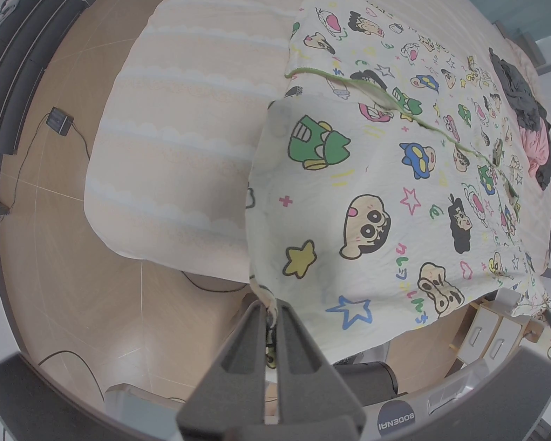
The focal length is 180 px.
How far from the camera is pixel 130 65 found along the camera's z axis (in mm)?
146

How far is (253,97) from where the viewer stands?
0.555 feet

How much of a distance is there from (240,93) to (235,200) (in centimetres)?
11.7

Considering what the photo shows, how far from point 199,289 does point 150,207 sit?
547mm

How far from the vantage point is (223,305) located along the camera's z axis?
637 mm

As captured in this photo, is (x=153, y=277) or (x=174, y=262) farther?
(x=153, y=277)

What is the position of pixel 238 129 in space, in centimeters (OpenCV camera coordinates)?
(-3.8, -9.2, 17.0)

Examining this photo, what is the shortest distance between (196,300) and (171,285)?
0.364ft

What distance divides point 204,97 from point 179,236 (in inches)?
5.94

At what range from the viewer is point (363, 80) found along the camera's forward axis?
0.504 ft

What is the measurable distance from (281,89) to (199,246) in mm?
191

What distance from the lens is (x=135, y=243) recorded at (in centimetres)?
17.8

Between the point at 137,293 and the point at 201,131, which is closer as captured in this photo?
the point at 201,131

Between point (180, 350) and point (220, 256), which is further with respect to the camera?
point (180, 350)

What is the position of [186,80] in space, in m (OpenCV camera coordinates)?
(-0.101, -0.158, 0.158)

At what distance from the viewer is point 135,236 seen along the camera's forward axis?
175mm

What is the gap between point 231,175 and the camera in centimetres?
17.2

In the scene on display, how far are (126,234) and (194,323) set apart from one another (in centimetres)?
61.6

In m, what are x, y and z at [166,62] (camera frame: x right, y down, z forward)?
(-0.132, -0.191, 0.152)

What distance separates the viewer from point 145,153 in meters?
0.16

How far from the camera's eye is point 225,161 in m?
0.17
